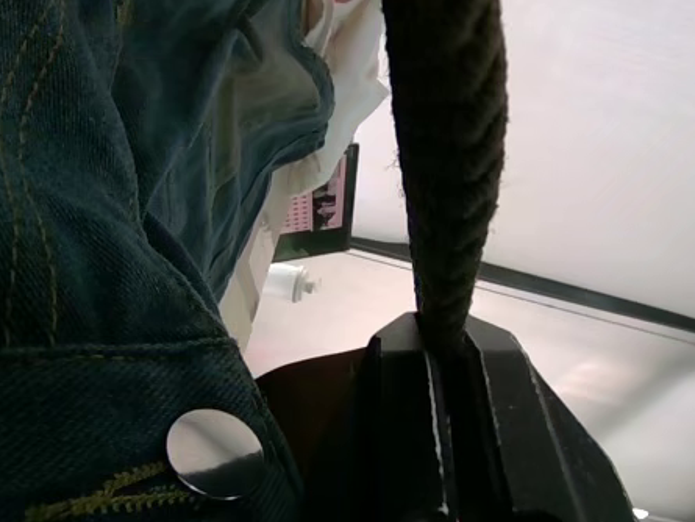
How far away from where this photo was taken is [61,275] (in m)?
0.097

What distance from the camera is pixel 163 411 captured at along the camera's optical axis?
0.096m

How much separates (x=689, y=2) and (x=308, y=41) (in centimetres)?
57.7

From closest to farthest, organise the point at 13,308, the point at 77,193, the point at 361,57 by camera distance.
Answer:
1. the point at 13,308
2. the point at 77,193
3. the point at 361,57

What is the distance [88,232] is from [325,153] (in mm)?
532

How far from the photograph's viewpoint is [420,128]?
6.6 centimetres

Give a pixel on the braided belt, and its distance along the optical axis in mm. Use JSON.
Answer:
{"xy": [438, 124], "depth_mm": 65}

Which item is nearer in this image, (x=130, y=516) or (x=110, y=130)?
(x=130, y=516)

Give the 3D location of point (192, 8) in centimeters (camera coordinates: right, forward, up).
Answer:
(-5.7, 23.7, 9.3)

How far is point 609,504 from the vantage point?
6.0 cm

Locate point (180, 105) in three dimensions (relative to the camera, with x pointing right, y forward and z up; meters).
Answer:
(-0.066, 0.251, 0.061)

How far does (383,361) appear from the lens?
7.9 cm

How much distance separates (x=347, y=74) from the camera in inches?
23.30

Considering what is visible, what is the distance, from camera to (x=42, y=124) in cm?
11.2

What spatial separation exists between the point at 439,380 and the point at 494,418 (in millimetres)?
10

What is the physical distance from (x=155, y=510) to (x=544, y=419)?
0.055m

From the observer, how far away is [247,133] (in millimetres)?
392

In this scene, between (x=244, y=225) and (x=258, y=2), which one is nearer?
(x=258, y=2)
